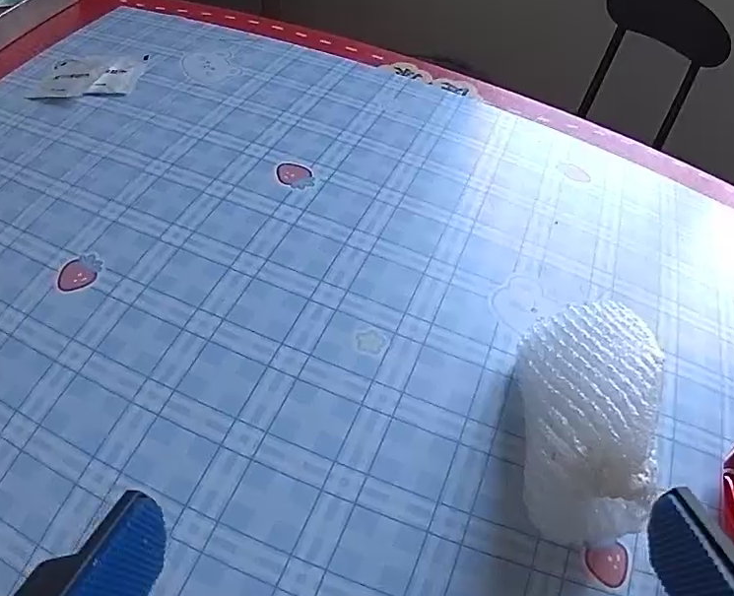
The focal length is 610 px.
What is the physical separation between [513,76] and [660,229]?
0.95m

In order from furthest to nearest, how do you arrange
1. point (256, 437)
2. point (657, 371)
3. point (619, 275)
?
1. point (619, 275)
2. point (256, 437)
3. point (657, 371)

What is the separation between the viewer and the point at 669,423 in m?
0.32

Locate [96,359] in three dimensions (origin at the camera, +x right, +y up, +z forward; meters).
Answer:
(-0.143, -0.031, 0.297)

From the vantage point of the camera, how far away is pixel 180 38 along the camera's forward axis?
0.54 metres

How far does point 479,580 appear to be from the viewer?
0.25m

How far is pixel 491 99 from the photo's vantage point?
21.26 inches

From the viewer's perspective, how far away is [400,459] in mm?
286

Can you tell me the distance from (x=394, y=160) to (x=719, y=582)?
403mm

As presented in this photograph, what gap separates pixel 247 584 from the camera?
23.5 cm

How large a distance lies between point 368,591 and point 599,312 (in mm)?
182

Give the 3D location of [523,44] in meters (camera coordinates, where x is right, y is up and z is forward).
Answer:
(0.335, 0.561, 1.224)

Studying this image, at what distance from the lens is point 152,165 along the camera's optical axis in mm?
407

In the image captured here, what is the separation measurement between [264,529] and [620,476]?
0.16 meters

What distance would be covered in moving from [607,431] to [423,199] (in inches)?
9.07

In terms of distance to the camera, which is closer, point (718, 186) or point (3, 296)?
point (3, 296)

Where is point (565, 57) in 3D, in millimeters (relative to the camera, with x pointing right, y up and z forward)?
(429, 538, 1222)

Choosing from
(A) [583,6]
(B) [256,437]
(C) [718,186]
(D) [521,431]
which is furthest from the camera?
(A) [583,6]

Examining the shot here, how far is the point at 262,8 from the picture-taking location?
1186 mm

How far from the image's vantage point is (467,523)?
0.27 m

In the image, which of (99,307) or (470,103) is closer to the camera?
(99,307)

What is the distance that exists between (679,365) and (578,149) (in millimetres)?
234
